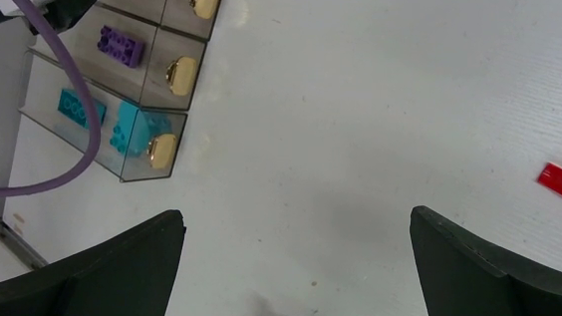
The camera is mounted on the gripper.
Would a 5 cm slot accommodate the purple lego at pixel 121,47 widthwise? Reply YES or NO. YES.
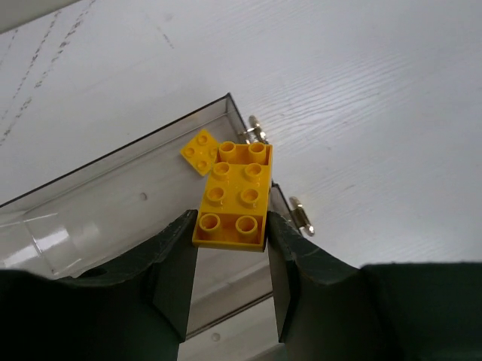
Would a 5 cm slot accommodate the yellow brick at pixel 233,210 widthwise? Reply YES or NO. YES.
